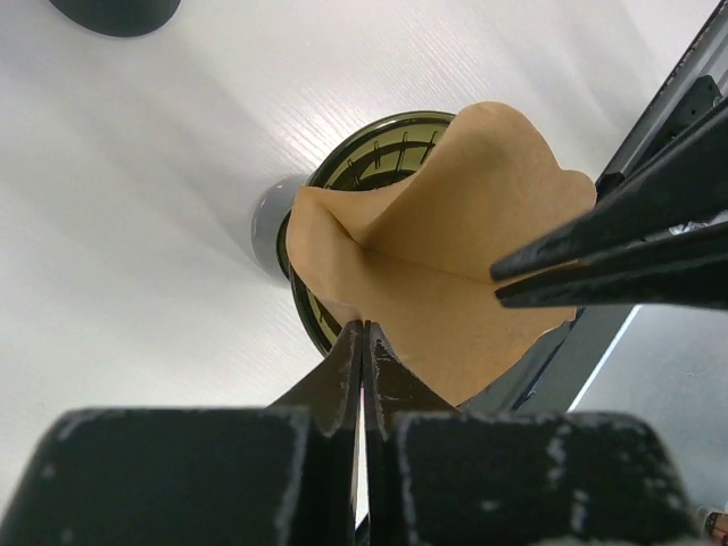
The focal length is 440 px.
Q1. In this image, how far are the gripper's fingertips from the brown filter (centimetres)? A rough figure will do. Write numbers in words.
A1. Five centimetres.

